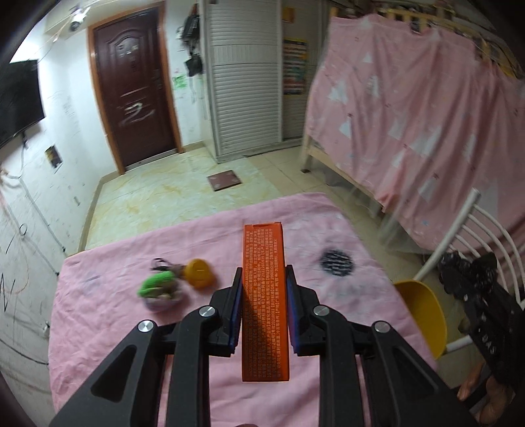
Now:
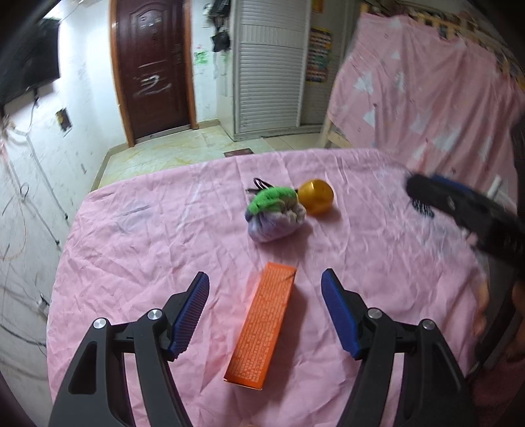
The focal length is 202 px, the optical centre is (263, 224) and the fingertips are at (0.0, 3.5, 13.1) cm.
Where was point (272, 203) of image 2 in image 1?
[148, 291]
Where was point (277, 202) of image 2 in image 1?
[152, 290]
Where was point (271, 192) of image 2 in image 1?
[149, 281]
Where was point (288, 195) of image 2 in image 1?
[165, 281]
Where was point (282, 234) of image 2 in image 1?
[164, 308]
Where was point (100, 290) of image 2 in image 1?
[75, 333]
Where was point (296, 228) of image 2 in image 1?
[174, 304]
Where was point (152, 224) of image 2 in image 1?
[100, 291]
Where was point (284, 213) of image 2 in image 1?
[158, 297]
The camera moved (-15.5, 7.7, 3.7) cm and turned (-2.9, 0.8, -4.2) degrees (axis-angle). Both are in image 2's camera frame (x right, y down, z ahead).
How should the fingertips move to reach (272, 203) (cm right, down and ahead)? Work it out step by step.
Match in image 1: (148, 291)
Lens distortion: too large to triangulate
Depth ~ 16.9 cm
Right of the camera = (x - centre x) * depth / focal length = (272 - 263) * 16.9 / 202 = 0.8 cm
Down from the camera = (y - centre y) * depth / focal length = (203 - 224) * 16.9 / 202 = -1.8 cm
From the fingertips = (right, down, depth) - fingertips = (0.8, -1.8, 16.9) - (0.0, 3.5, 13.1) = (0.8, -5.3, 3.8) cm
If I closed now, would that point be between the fingertips? no
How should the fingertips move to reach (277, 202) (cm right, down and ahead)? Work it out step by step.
Match in image 1: (152, 290)
Lens distortion: too large to triangulate
Depth ~ 17.2 cm
Right of the camera = (x - centre x) * depth / focal length = (277 - 263) * 17.2 / 202 = 1.2 cm
Down from the camera = (y - centre y) * depth / focal length = (202 - 224) * 17.2 / 202 = -1.9 cm
From the fingertips = (right, down, depth) - fingertips = (1.2, -1.9, 17.2) - (0.0, 3.5, 13.1) = (1.2, -5.4, 4.1) cm
If I closed now, would that point be between the fingertips? no
